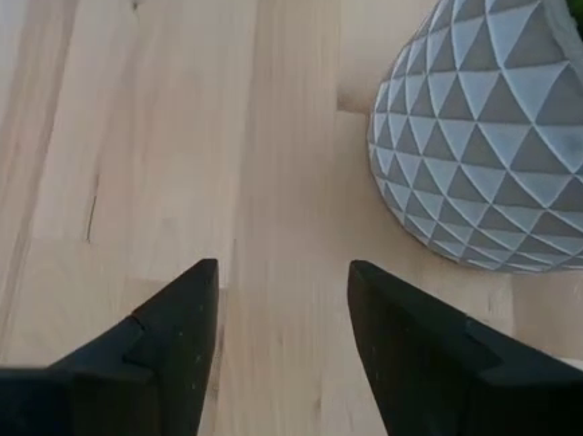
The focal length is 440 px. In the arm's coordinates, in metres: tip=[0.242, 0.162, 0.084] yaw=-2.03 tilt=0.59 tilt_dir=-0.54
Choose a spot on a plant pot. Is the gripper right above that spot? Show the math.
Plant pot: at (525, 172)
Where the gripper would land: (256, 289)
Offset right in the image ≈ 0.073 m
Offset up in the image ≈ 0.032 m
Image right, in the arm's axes = (cos(yaw), sin(yaw)) = (cos(-2.03), sin(-2.03)) = (-0.443, -0.896)
Image up, in the arm's axes = (-sin(yaw), cos(yaw)) = (0.896, -0.443)
Move = offset right · image right + offset up · image up = 0.073 · (-0.443, -0.896) + 0.032 · (0.896, -0.443) = (-0.004, -0.080) m
New position = tip + move = (0.242, 0.162) + (-0.004, -0.080) = (0.238, 0.082) m
Distance to move = √((-0.004)² + (-0.080)²) = 0.080 m
Lined up (within 0.02 m)? 0.080 ≥ 0.02, so no
